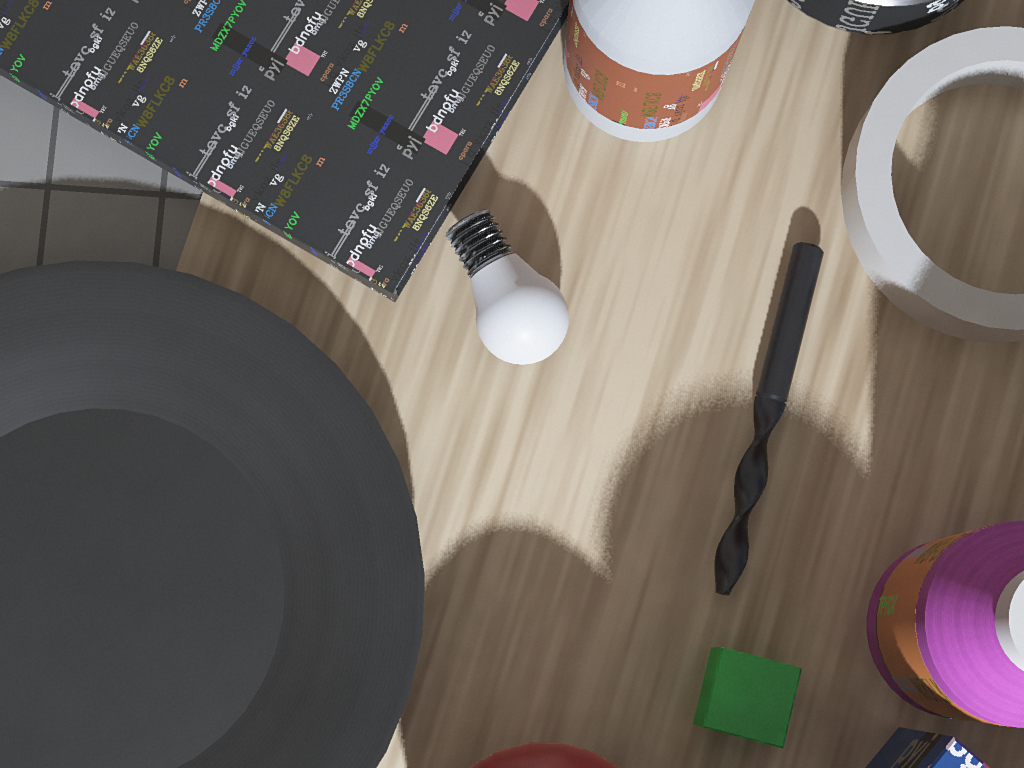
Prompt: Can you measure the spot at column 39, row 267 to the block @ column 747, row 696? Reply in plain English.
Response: Straight-line distance, the spot at column 39, row 267 to the block @ column 747, row 696: 0.256 m.

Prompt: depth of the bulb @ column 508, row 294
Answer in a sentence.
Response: The estimated depth of the bulb @ column 508, row 294 from the camera is 0.557 m.

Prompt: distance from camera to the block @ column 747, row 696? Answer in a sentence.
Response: The range from the camera to the block @ column 747, row 696 is 0.540 m.

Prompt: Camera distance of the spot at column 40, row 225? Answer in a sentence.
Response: The distance from the camera to the spot at column 40, row 225 is 0.589 m.

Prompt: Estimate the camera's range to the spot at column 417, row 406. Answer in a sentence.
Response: In camera coordinates, the spot at column 417, row 406 has a depth of 0.580 m.

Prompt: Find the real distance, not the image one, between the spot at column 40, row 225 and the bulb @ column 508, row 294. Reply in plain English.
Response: Straight-line distance, the spot at column 40, row 225 to the bulb @ column 508, row 294: 0.158 m.

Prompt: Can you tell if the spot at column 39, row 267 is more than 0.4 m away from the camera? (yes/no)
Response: Yes.

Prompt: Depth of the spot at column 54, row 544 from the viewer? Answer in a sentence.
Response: By my estimate, the spot at column 54, row 544 is 0.569 m from the camera.

